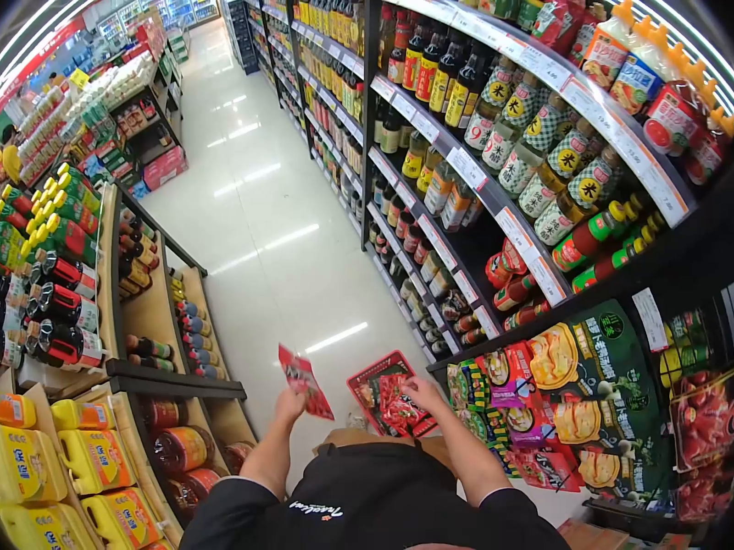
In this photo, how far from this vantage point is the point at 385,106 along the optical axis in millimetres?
777

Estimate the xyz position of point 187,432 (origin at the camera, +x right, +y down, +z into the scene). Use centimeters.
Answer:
(-54.6, 48.3, 63.8)

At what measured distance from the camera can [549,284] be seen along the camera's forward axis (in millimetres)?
450

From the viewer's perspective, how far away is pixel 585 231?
0.368m

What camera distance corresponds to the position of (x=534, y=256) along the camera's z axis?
1.530 ft

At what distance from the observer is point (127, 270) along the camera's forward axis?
819mm

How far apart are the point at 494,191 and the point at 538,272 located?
0.597 ft

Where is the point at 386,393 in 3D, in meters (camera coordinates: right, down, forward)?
(0.093, 0.535, 1.206)

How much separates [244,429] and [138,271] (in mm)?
837

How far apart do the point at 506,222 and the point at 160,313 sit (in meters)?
1.164

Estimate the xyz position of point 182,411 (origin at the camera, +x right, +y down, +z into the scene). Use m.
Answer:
(-0.626, 0.467, 0.735)

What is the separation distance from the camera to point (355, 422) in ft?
3.949

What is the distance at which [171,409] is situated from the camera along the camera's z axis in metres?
0.671

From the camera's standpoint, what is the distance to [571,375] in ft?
1.325

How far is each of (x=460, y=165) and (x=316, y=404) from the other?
729mm

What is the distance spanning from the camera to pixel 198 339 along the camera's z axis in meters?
1.139
